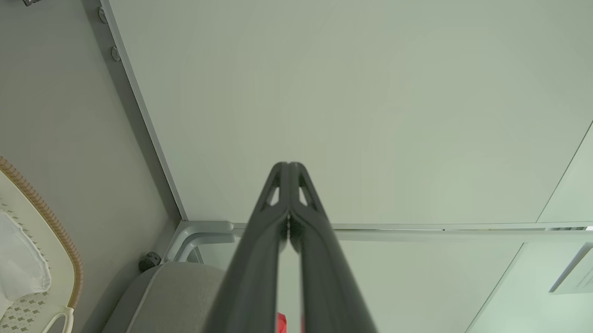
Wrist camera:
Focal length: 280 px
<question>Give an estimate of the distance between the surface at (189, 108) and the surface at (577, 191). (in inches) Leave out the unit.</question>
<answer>41.5</answer>
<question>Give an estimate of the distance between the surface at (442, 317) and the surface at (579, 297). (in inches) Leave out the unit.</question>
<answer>18.6</answer>
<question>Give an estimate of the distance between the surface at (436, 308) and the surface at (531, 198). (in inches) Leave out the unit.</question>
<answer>21.7</answer>
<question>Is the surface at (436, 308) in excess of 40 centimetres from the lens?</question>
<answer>yes</answer>
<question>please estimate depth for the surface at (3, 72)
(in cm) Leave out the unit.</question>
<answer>40.2</answer>
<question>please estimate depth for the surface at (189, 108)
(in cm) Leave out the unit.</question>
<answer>68.5</answer>
